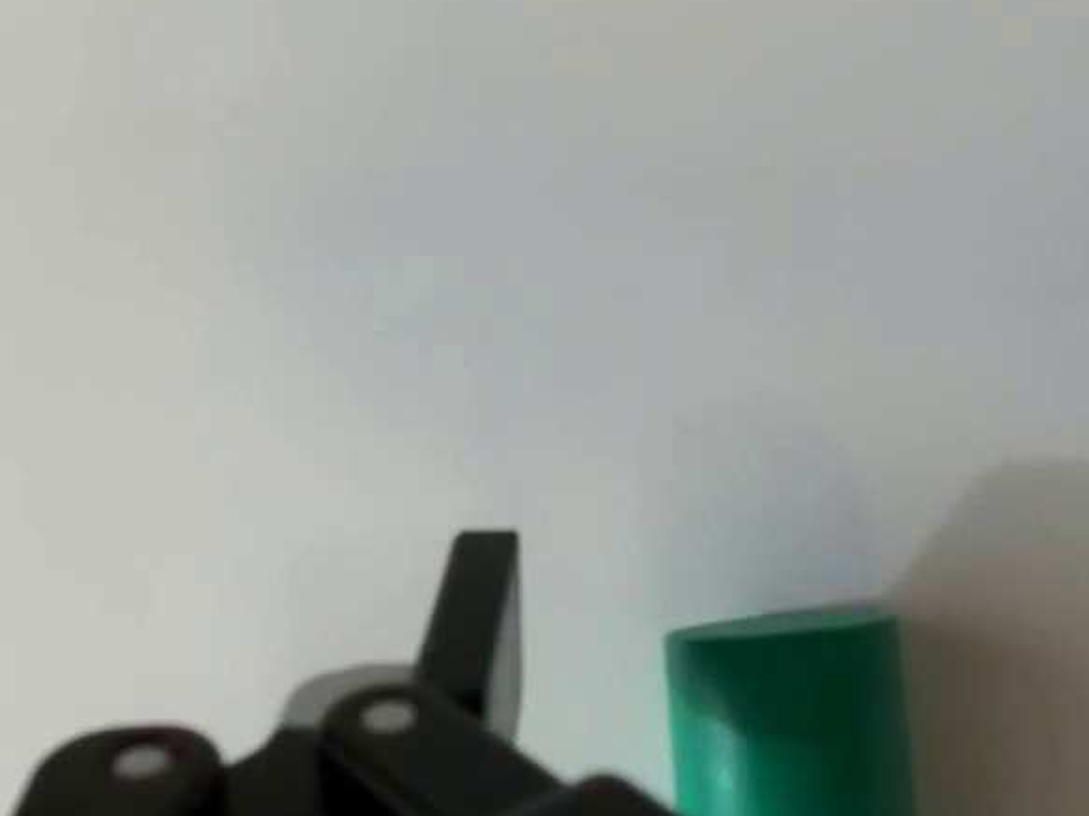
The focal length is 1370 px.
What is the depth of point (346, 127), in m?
0.190
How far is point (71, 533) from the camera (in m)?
0.193
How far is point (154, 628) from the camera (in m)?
0.191
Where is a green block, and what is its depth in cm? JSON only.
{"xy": [791, 732], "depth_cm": 15.6}
